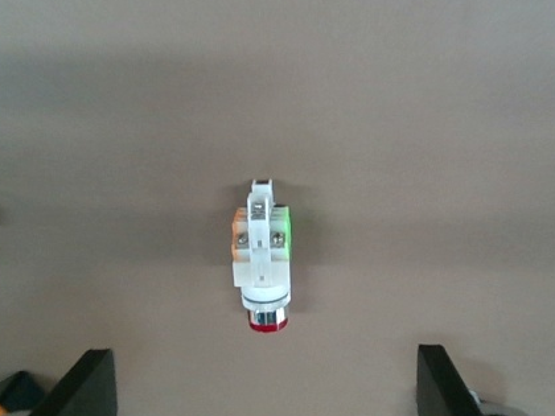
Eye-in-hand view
Q1. Do you know how wide the red button is, in centimeters?
A1. 3.1 centimetres.

Q2. The length of the red button is what, in centimeters?
A2. 8.5 centimetres.

Q3. For this image, determine the depth of the red button. In centimeters, please.
A3. 27.0 centimetres.

